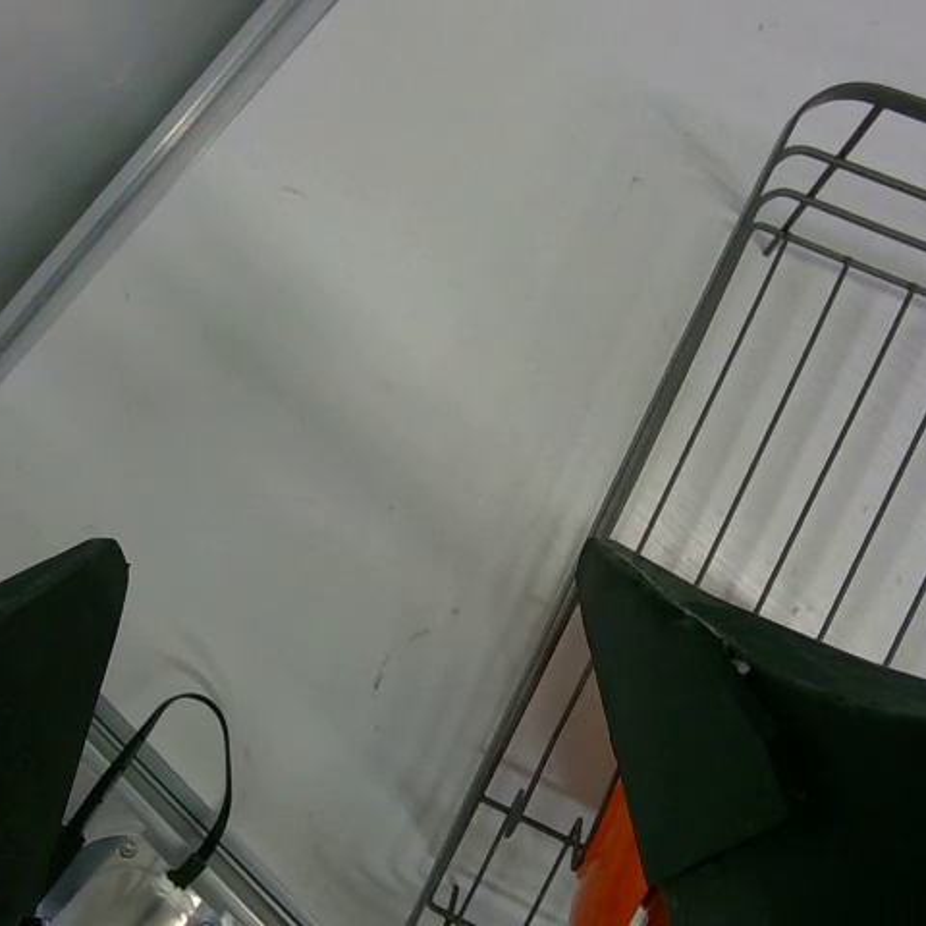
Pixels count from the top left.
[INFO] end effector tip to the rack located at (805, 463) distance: 302 mm
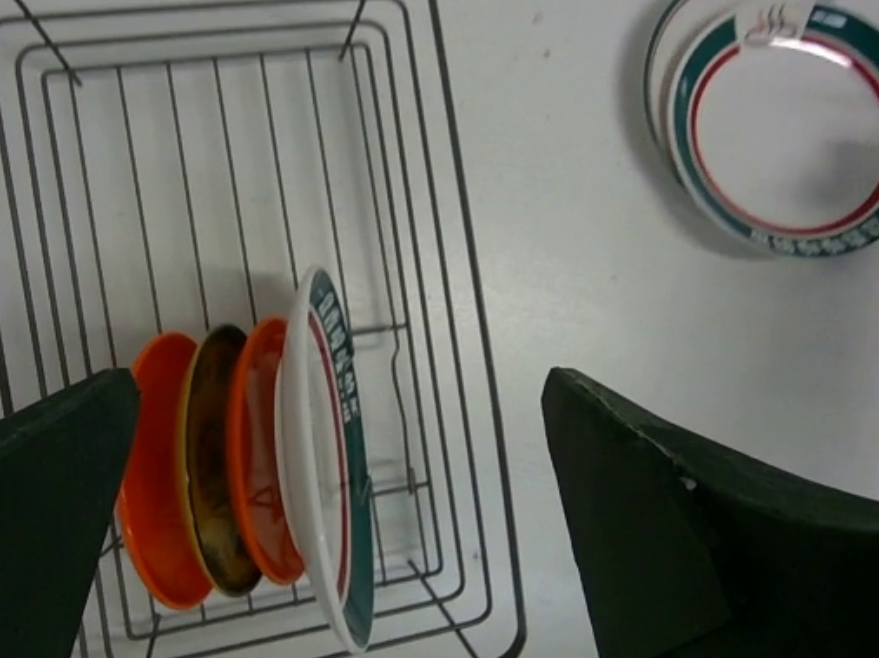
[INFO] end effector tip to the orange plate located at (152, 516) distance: 206 mm
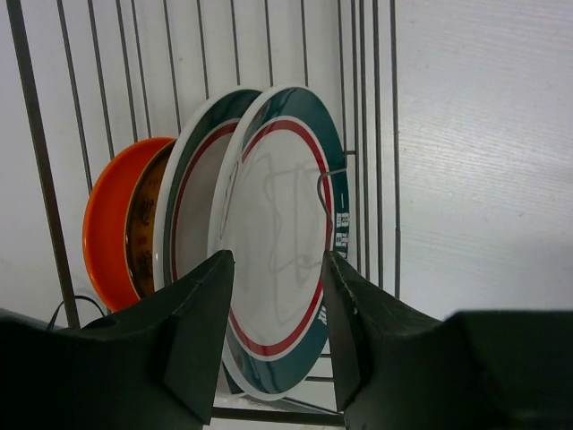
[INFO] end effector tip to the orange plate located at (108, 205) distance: 134 mm
